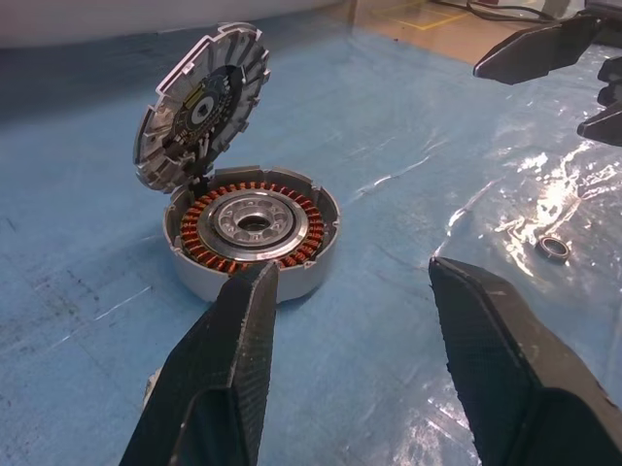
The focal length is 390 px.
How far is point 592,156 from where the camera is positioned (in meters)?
0.357

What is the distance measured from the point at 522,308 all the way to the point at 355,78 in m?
0.430

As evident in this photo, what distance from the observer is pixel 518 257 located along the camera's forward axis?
0.244 meters

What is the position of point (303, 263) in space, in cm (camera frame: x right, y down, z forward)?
(-0.5, 1.3, 18.2)

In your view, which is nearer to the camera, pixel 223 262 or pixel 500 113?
pixel 223 262

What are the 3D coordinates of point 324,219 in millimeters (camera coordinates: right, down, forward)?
(6, -9, 218)

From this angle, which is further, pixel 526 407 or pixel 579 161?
pixel 579 161

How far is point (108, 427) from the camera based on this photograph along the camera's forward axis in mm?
149

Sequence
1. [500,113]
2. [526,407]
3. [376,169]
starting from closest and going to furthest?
[526,407], [376,169], [500,113]

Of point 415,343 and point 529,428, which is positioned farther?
point 415,343

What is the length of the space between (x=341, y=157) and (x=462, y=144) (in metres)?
0.122

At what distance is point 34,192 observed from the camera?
25.5 cm

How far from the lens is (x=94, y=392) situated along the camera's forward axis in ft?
0.523

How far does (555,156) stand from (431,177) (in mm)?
141

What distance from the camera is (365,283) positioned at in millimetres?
216

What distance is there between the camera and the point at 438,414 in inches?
6.43

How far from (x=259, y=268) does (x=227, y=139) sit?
14.9 cm

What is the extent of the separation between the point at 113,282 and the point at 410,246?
0.175 metres

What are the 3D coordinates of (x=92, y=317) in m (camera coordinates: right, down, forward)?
(-0.109, 0.041, 0.186)

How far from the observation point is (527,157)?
346 millimetres

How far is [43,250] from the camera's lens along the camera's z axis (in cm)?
21.7

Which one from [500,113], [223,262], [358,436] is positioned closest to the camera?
[358,436]

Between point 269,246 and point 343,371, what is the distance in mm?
70
